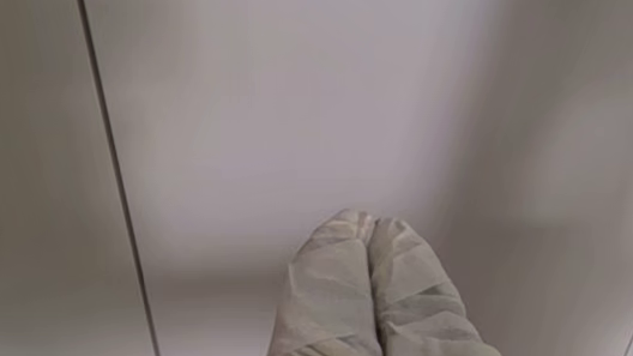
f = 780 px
* **measured distance the point at 513,113 to the point at 383,22 (cm):** 12.7
* **the point at 209,197 to the point at 492,186 straight line (cm):** 22.1
* **spatial distance the point at 24,24 to the point at 160,120 (cm):** 10.5
